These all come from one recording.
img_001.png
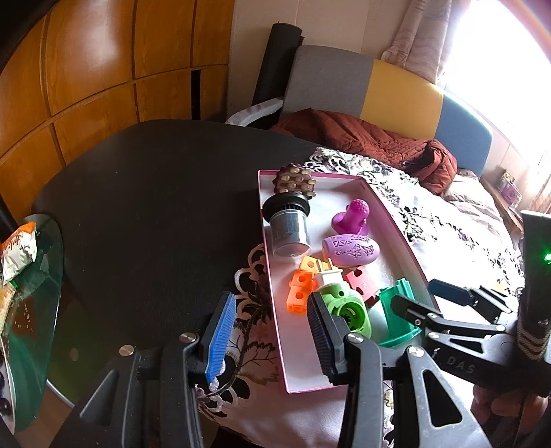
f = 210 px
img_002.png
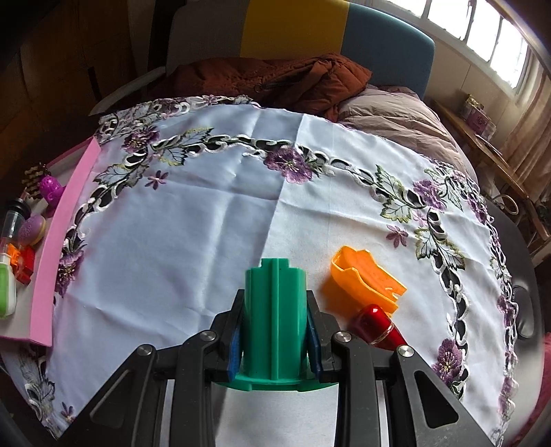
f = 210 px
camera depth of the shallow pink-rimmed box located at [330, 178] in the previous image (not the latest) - 33.9 centimeters
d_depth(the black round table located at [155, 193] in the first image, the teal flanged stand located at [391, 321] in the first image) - 13.2 centimeters
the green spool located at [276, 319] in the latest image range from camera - 8.3 centimeters
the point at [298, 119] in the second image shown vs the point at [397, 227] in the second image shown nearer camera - The point at [397, 227] in the second image shown
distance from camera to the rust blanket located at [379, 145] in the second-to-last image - 66.4 centimeters
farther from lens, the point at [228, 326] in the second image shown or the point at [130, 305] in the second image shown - The point at [130, 305] in the second image shown
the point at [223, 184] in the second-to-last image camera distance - 33.6 centimeters
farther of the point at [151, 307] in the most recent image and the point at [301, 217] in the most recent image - The point at [301, 217] in the most recent image
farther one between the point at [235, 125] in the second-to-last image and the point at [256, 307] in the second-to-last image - The point at [235, 125] in the second-to-last image
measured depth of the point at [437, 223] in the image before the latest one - 34.7 centimeters
